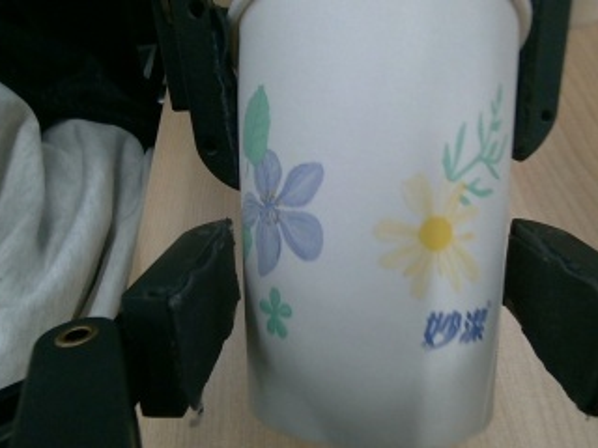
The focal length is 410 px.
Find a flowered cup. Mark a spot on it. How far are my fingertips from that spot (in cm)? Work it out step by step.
Where the fingertips would meet: pixel (369, 254), depth ~ 11.2 cm
Flowered cup: pixel (378, 79), depth ~ 6.0 cm
Forward = object depth - fingertip depth = 6.0 - 11.2 = -5.2 cm
Right of the fingertips ~ -0.3 cm
Down from the fingertips ~ -3.0 cm
Straight-line distance = sqrt(forward**2 + right**2 + down**2) = sqrt((-5.2)**2 + (-0.3)**2 + (-3.0)**2) = 6.0 cm
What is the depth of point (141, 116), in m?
0.287
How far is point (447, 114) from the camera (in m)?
0.062
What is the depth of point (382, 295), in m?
0.065
